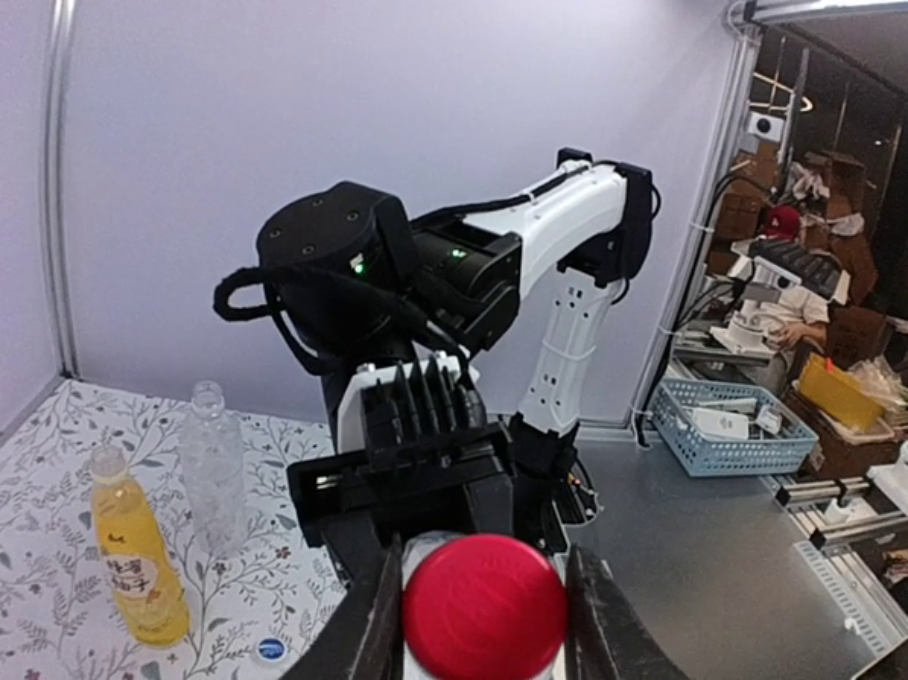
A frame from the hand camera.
In a sideways sweep starting at the far right edge of the camera view, does the gripper line up with the orange-filled bottle at x=149, y=597 after or before its current spot? -> After
Stretching a string straight from the camera to each, which of the orange-filled bottle at x=149, y=597 or the small round red plastic cap at x=484, y=603 needs more string? -> The orange-filled bottle
Would it be wrong to say the orange-filled bottle at x=149, y=597 is in the left half of the picture? -> No
A time-of-flight sensor at the camera times light round trips. Which gives the longer round trip: the small round red plastic cap at x=484, y=603 or the orange-filled bottle at x=149, y=597? -> The orange-filled bottle
